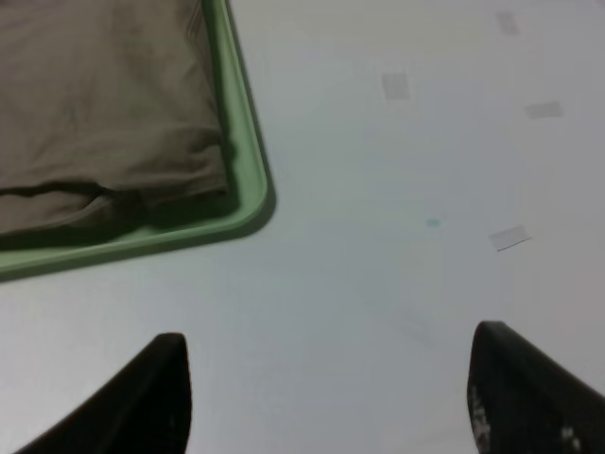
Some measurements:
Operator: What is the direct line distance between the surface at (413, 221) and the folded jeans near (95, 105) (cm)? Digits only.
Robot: 23.2
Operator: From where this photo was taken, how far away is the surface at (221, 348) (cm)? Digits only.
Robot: 35.4
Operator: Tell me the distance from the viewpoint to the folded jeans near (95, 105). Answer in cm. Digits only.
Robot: 39.1
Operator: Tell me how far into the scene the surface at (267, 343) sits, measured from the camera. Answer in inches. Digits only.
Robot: 14.0
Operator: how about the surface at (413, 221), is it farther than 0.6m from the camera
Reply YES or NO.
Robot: NO
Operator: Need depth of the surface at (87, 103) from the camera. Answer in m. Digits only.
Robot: 0.392
